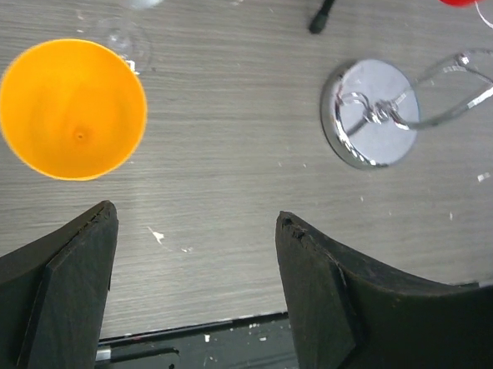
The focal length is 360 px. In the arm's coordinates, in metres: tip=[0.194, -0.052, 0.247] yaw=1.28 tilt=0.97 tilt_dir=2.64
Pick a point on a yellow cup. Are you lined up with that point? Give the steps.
Yellow cup: pixel (70, 98)
Spot straight below the gripper: (131, 202)
Gap right in the picture ~ -0.058 m
Gap up in the picture ~ 0.084 m
Picture right, in the arm's axes = (cos(yaw), sin(yaw)) = (cos(1.28), sin(1.28)) = (0.287, 0.958)
Picture up, in the arm's axes = (-sin(yaw), cos(yaw)) = (-0.958, 0.287)
Move = gap right * picture right + gap up * picture up = -0.058 * (0.287, 0.958) + 0.084 * (-0.958, 0.287) = (-0.097, -0.031) m
New position = tip + move = (0.194, -0.052) + (-0.097, -0.031) = (0.097, -0.083) m
Distance to move = sqrt((-0.097)**2 + (-0.031)**2) = 0.102 m
Lined up (within 0.02 m)? 0.102 >= 0.02, so no
